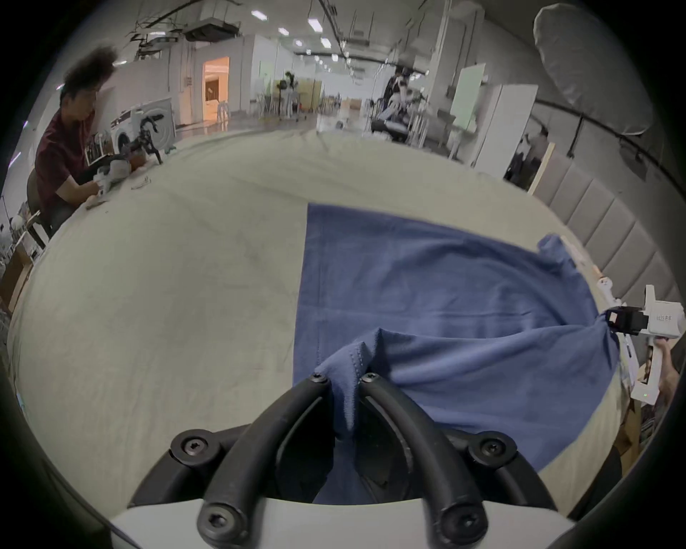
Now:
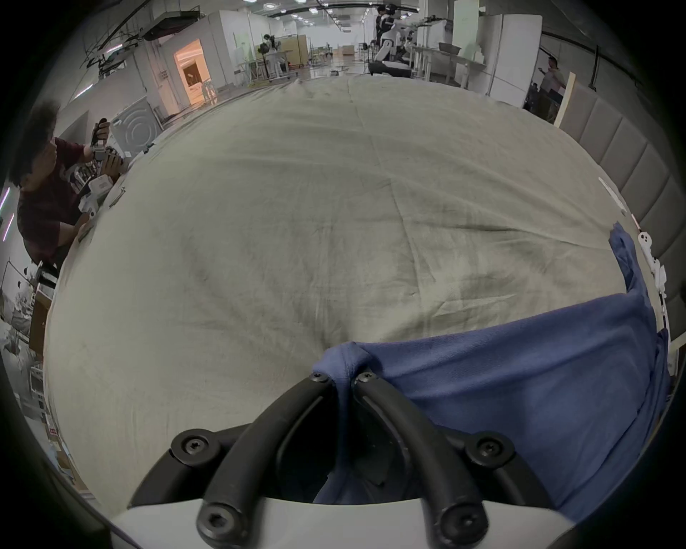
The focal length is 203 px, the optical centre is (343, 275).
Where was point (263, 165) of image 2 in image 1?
[299, 201]
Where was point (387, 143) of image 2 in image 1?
[392, 204]
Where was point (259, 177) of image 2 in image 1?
[298, 210]
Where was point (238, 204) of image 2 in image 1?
[283, 226]
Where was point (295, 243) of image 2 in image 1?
[334, 262]
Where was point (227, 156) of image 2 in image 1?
[263, 185]
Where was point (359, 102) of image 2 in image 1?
[369, 165]
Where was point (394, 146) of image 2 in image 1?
[397, 207]
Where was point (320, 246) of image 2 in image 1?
[352, 267]
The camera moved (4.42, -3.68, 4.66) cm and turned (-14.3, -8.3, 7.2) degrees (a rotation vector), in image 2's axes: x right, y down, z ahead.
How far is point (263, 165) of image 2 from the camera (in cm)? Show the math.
Same point in image 1: (299, 201)
Lens distortion: too large to triangulate
Depth ~ 17.9 cm
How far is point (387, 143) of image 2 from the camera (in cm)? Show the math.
Same point in image 1: (392, 204)
Lens distortion: too large to triangulate
Depth ~ 18.7 cm
